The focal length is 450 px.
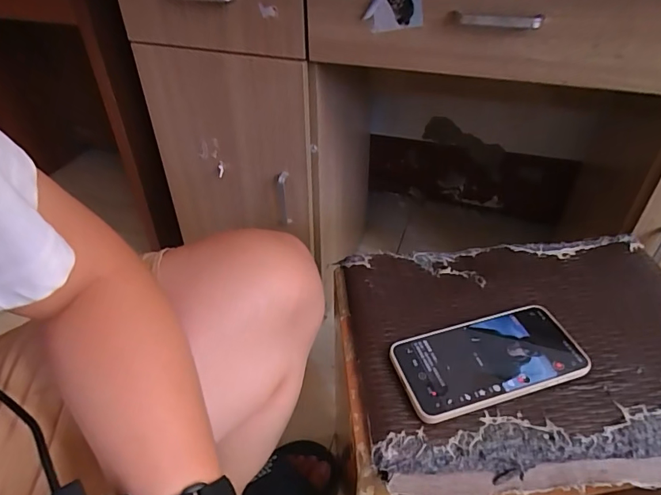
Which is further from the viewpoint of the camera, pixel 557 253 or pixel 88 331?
pixel 557 253

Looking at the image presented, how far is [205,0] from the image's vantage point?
24.83 inches

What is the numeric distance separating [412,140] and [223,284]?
108.2 centimetres

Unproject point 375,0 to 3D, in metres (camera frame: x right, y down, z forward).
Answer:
(0.056, -0.313, 0.572)

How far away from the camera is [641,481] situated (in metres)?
0.372

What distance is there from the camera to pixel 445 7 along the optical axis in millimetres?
579

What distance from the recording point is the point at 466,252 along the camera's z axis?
542mm

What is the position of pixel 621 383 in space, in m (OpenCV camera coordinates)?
(0.256, 0.120, 0.397)

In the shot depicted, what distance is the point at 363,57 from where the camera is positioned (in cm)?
61.2

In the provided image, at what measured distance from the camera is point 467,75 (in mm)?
603

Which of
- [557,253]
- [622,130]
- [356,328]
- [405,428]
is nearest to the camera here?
[405,428]

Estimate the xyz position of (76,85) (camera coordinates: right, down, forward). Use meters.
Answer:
(-0.713, -0.456, 1.272)

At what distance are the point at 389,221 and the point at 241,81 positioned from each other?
0.834 metres

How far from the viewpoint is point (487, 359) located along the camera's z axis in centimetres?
40.7

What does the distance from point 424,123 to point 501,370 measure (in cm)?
98.3

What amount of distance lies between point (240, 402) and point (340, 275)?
0.206 metres

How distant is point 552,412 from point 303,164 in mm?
531

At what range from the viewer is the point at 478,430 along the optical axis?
1.208ft

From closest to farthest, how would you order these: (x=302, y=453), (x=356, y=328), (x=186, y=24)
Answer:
(x=356, y=328) < (x=186, y=24) < (x=302, y=453)

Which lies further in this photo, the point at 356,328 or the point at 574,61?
the point at 574,61

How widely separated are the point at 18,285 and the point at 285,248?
19.7 cm

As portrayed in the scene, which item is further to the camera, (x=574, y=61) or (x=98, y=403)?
(x=574, y=61)

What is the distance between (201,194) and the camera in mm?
867
